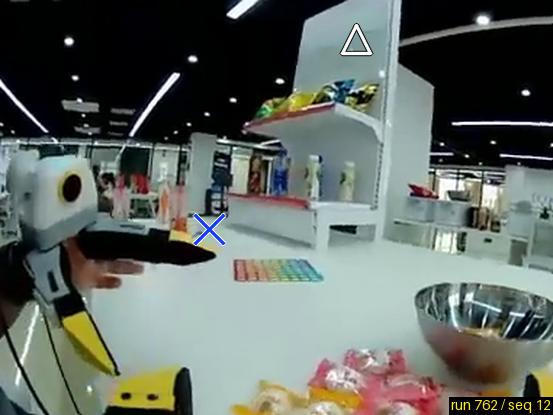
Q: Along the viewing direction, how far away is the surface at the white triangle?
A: 138 cm
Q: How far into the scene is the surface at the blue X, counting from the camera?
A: 139 cm
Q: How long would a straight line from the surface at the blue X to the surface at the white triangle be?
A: 118 cm
